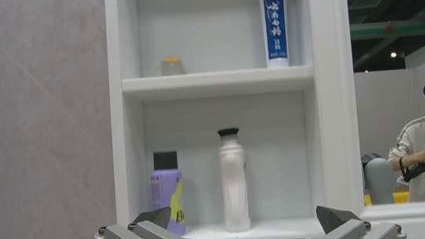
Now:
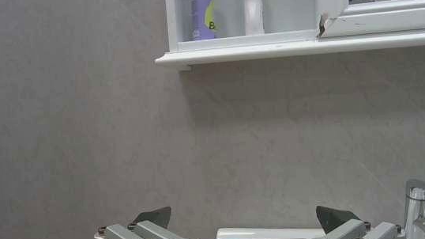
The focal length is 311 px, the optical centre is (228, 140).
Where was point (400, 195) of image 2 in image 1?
out of view
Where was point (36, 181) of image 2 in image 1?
out of view
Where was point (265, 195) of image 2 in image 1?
out of view
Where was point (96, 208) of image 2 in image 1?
out of view
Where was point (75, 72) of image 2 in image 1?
out of view
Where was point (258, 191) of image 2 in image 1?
out of view
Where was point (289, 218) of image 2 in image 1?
out of view
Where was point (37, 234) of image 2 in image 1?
out of view
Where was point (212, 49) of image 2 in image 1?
out of view
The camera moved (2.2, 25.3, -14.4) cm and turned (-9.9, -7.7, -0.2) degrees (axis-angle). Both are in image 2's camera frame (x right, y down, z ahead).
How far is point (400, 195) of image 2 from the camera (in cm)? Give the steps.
Same point in image 1: out of view, so can't triangulate
Depth ≈ 63.8 cm
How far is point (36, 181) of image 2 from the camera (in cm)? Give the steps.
Same point in image 1: out of view, so can't triangulate
Depth ≈ 80.2 cm
